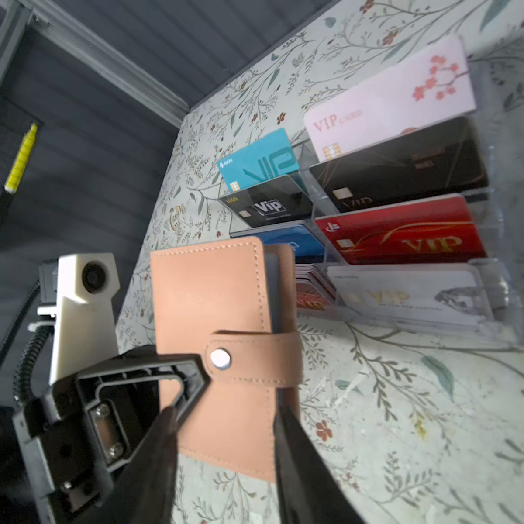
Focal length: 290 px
Input: If the left side of the image is trimmed away right up to the gripper, is the black credit card at (424, 164) removed?
A) no B) yes
Output: A) no
Input: Suppose the black credit card at (424, 164) leans over sideways onto the metal snap at (221, 359). Which side of the black credit card at (424, 164) should be propped, left or right, camera's view?
A) right B) left
Output: B) left
